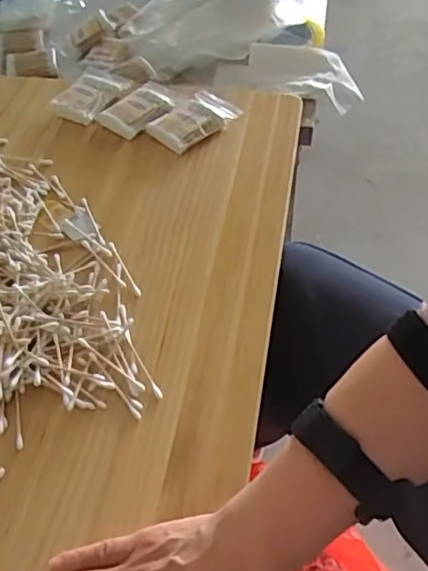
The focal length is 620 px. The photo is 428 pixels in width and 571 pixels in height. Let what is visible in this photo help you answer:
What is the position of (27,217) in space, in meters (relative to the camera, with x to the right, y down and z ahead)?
(-0.186, -0.068, 0.606)

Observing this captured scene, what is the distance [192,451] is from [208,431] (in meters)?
0.02

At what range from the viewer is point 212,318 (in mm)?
534

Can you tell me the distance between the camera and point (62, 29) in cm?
92.8

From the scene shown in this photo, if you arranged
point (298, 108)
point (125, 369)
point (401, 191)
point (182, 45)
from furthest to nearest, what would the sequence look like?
point (401, 191) > point (182, 45) > point (298, 108) > point (125, 369)

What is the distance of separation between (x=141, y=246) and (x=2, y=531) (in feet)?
0.92

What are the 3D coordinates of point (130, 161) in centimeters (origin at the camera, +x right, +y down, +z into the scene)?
(-9.3, -13.6, 68.0)

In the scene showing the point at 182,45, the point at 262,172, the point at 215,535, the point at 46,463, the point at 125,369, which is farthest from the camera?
the point at 182,45

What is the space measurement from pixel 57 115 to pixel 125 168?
12.0 cm

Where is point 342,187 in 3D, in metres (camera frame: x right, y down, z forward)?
(0.270, -0.207, 1.343)

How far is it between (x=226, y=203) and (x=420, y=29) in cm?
131.6

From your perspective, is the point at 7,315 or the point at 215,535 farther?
the point at 7,315

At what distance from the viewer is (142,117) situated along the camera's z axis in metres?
0.69

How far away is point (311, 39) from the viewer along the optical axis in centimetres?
87.8

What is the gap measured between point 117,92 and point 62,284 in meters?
0.30

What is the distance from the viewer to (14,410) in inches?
18.84

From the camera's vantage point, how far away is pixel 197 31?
0.89m

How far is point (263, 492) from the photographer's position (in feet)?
1.21

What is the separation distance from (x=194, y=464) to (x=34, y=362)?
0.506 feet

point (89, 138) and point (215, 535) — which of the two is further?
point (89, 138)

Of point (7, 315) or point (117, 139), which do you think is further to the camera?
point (117, 139)

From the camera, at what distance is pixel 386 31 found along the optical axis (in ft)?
5.58

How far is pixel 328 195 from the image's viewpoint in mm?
1323
